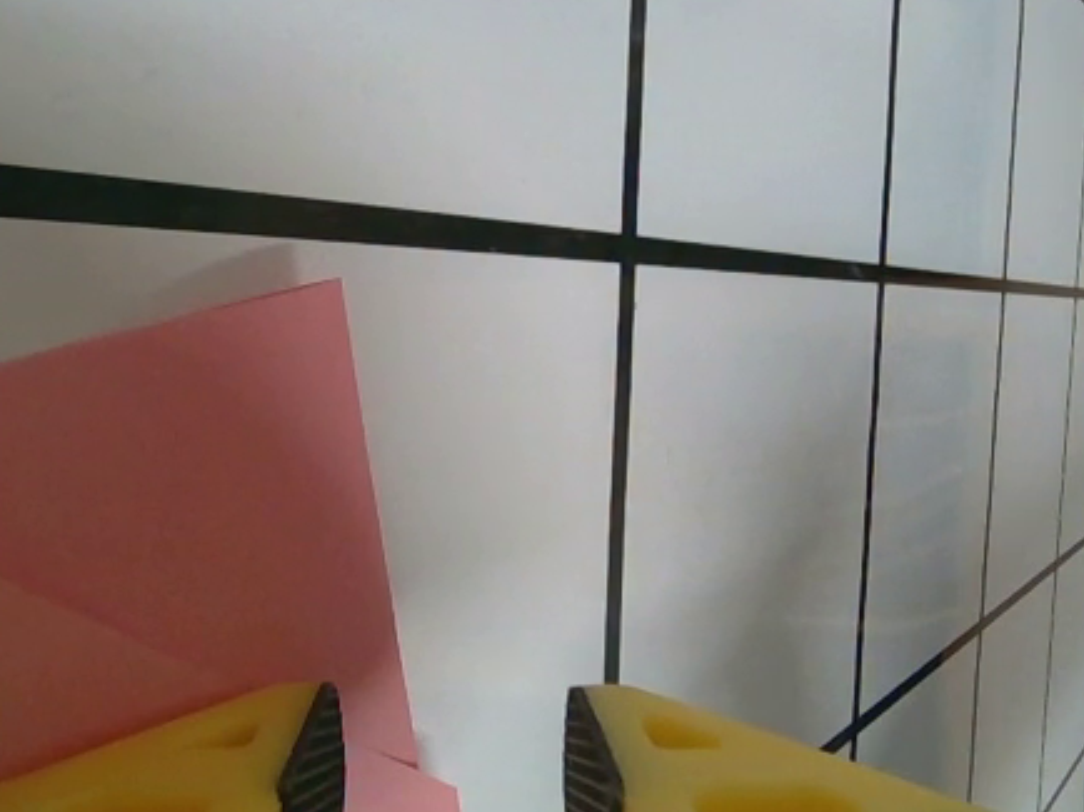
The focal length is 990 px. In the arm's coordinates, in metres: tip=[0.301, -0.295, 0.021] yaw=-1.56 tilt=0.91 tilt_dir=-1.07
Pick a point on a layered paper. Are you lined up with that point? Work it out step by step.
Layered paper: pixel (68, 513)
Going straight down, the gripper lands at: (355, 690)
Gap right in the image ≈ -0.031 m
Gap up in the image ≈ 0.024 m
Image right, in the arm's axes = (cos(yaw), sin(yaw)) = (cos(-1.56), sin(-1.56)) = (0.011, -1.000)
Image up, in the arm's axes = (-sin(yaw), cos(yaw)) = (1.000, 0.011)
Move = gap right × image right + gap up × image up = -0.031 × (0.011, -1.000) + 0.024 × (1.000, 0.011) = (0.024, 0.031) m
New position = tip + move = (0.301, -0.295) + (0.024, 0.031) = (0.325, -0.264) m
Distance to move = √(0.024² + 0.031²) = 0.039 m
Lined up (within 0.02 m)? 0.039 ≥ 0.02, so no
